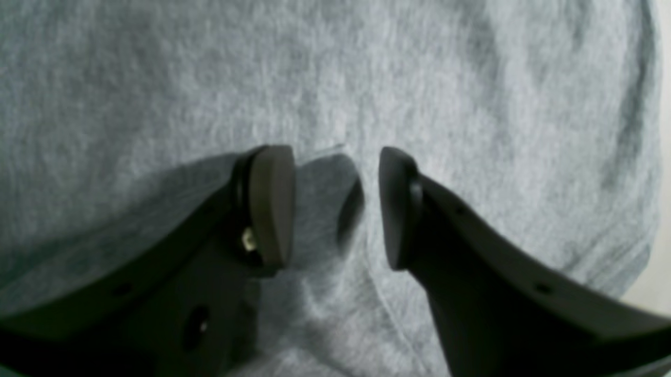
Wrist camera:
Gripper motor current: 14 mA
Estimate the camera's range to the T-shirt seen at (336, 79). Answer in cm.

approx. 12.7 cm

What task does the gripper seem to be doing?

Grasping a fold of fabric

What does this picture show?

Two black gripper fingers are on either side of a raised fold in a heathered grey piece of fabric.

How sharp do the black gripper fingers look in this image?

They look blurry, especially towards the bottom of the frame.

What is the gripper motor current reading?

14 mA

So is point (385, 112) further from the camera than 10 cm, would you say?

yes

